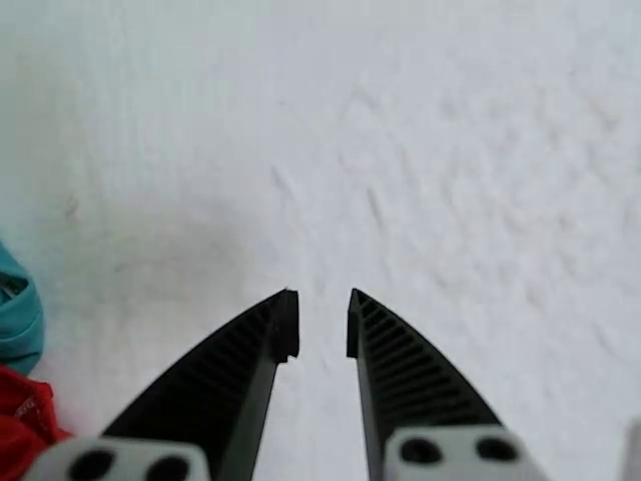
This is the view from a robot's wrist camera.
How far does the camera sit from the point at column 480, row 302 in inches? Just the number.
7.0
Which one is less deep in the scene, the point at column 251, row 173 or the point at column 222, row 393?
point at column 222, row 393
What's the range from the camera to the point at column 460, row 151 in inches? Just the number.
7.1
Taking 10 inches as the threshold, is the point at column 351, row 413 beyond it from the camera? (yes/no)
No.
